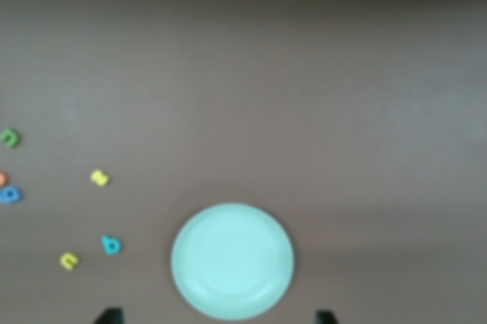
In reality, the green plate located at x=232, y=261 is 20.0 centimetres wide.
